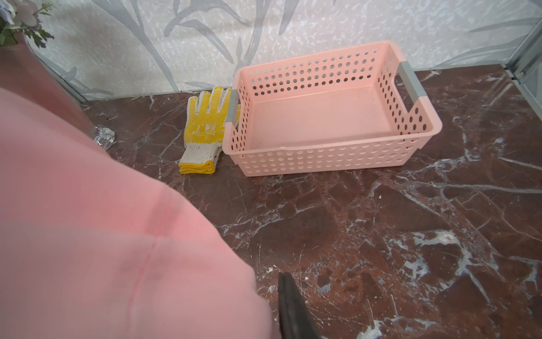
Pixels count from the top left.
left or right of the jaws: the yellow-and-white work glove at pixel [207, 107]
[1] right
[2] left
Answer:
2
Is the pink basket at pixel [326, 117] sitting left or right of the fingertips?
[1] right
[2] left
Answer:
1
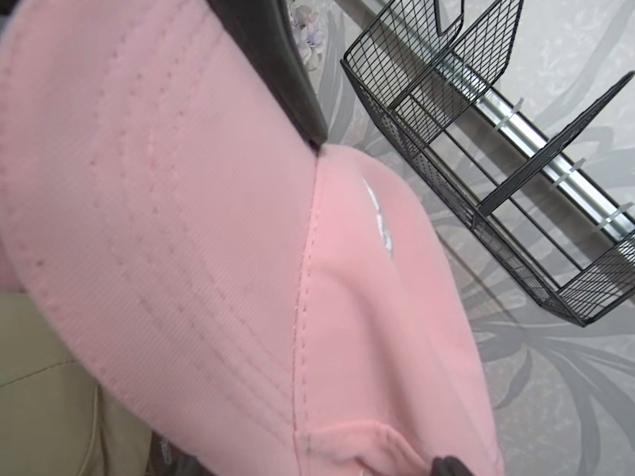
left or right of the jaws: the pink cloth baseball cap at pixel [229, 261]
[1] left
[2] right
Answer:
1
